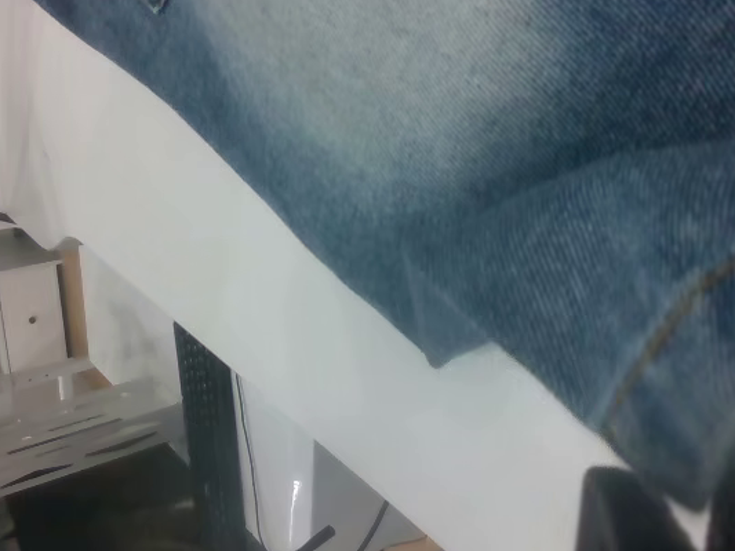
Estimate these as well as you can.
Which of the leg at (532, 128) or the point at (253, 138) is the shorter distance from the camera?
=> The leg at (532, 128).
Please compute the straight-line distance between the leg at (532, 128) and the point at (145, 495). Answer in inches.
=> 46.0 inches.
The point at (455, 76) closer than the point at (24, 356)? Reply YES or NO.
=> YES.
Distance of the point at (355, 500) from the lens, in inches?
=> 41.7 inches.
Distance of the point at (144, 365) from camera < 100 inches? Reply YES or NO.
=> YES.
